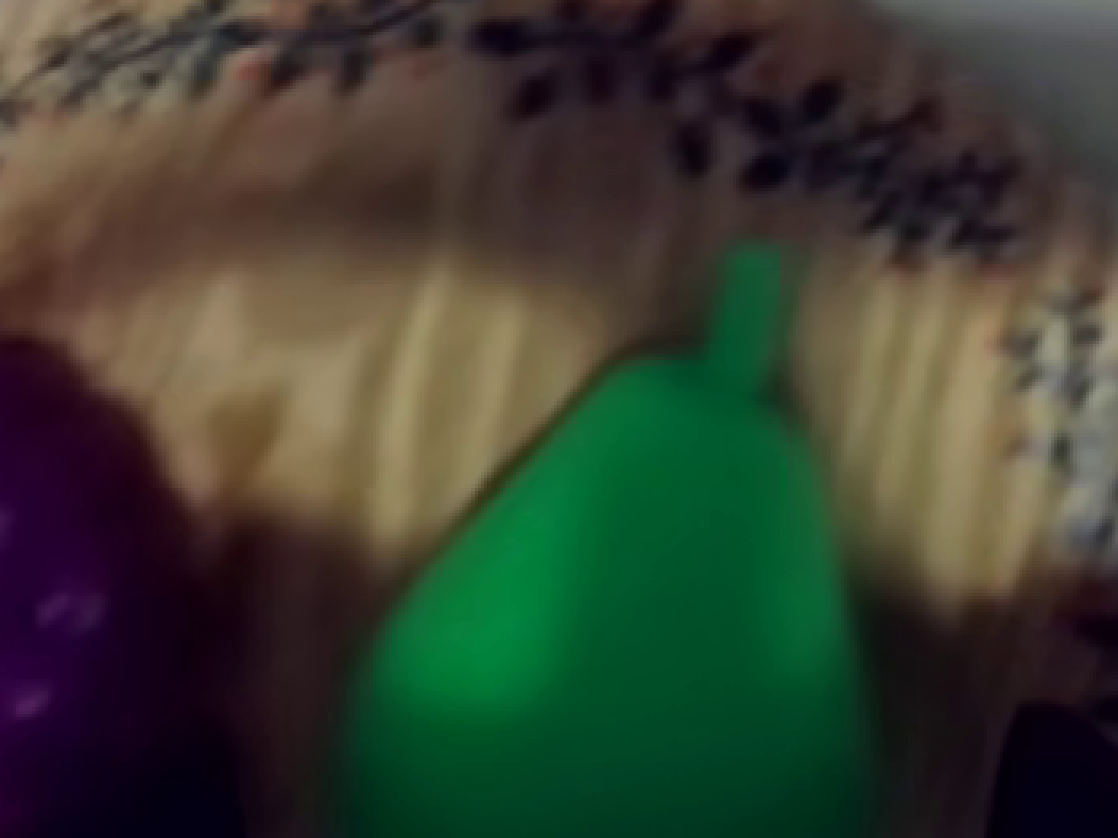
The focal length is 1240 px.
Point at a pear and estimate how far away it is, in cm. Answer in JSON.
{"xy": [609, 708], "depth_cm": 12.4}
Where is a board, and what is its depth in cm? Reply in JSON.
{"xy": [511, 224], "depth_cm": 16.6}
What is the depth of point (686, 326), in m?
0.16
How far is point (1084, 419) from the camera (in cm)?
15.3
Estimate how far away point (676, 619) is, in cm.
12.7
